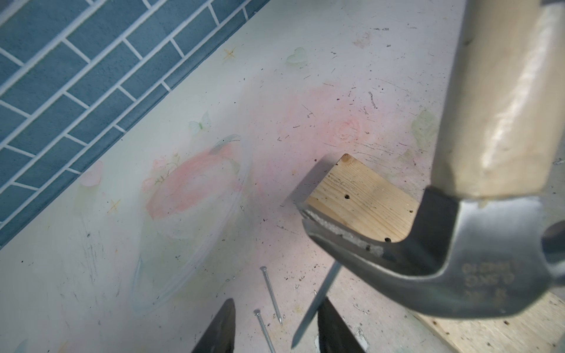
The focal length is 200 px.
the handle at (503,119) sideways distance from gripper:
right 6.2 centimetres
